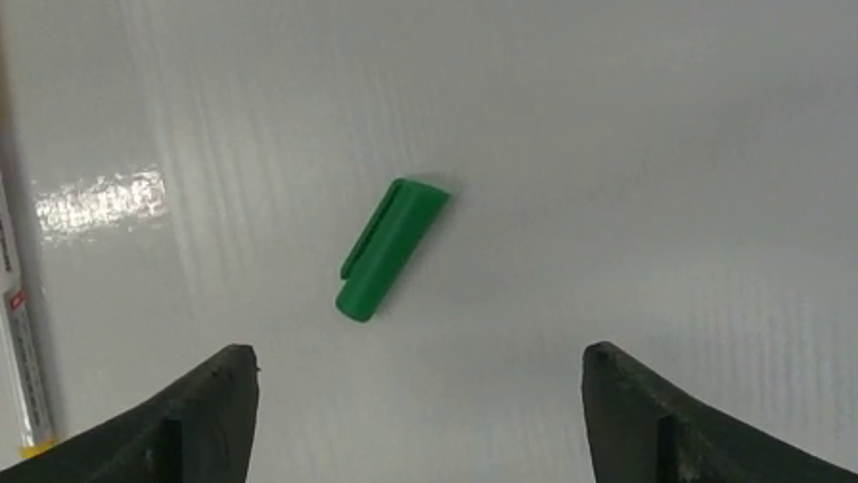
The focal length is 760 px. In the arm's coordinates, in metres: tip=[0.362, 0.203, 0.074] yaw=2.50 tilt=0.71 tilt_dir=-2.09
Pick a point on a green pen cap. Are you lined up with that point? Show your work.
Green pen cap: pixel (408, 207)
Spot straight below the gripper: (443, 298)
Error right in the image ~ -0.008 m
Error up in the image ~ 0.025 m
Image right, in the arm's axes = (cos(yaw), sin(yaw)) = (cos(2.50), sin(2.50)) = (-0.801, 0.598)
Image up, in the arm's axes = (-sin(yaw), cos(yaw)) = (-0.598, -0.801)
Move = error right * image right + error up * image up = -0.008 * (-0.801, 0.598) + 0.025 * (-0.598, -0.801) = (-0.009, -0.025) m
Goal = tip + move = (0.362, 0.203) + (-0.009, -0.025) = (0.353, 0.178) m
Distance to move = sqrt((-0.009)**2 + (-0.025)**2) = 0.027 m
Lined up (within 0.02 m)? 0.027 >= 0.02, so no
